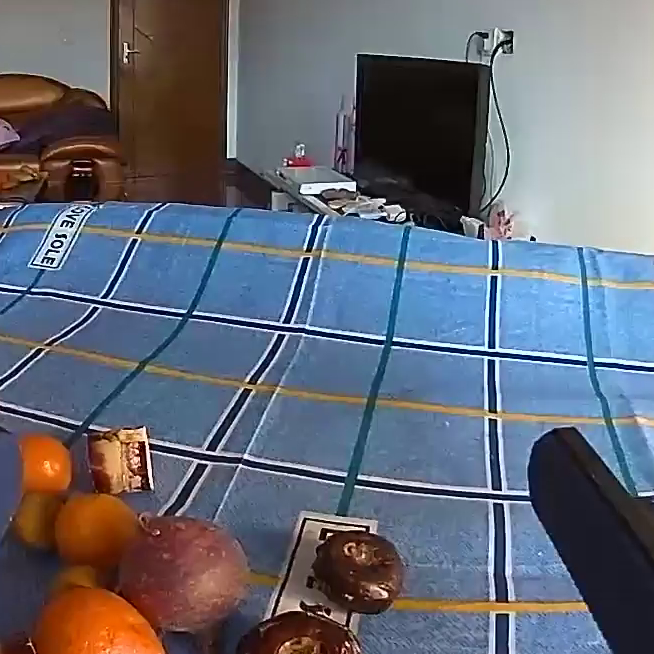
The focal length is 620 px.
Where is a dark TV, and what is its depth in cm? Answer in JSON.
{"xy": [418, 108], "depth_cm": 188.7}
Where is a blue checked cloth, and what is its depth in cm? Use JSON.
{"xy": [296, 361], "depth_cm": 42.4}
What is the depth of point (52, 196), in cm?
309.9
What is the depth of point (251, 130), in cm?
428.8
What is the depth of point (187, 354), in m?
0.43
